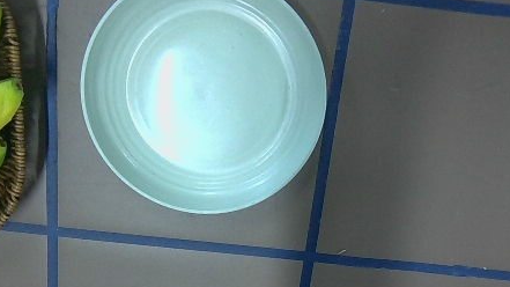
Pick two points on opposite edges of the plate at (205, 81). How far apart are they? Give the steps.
Real span ≈ 19.5 cm
Edges: (81, 90), (325, 90)
Apparent span = 325 - 81 = 244 px
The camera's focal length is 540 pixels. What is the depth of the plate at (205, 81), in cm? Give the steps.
Depth = focal length × real span / apparent span = 540 × 19.5 / 244 = 43.2 cm
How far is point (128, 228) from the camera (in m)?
0.50
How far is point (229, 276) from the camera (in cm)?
51.2
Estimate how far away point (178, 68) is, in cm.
44.5
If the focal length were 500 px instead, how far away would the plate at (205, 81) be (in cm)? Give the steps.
Depth = focal length × real span / apparent span = 500 × 19.5 / 244 = 40.0 cm
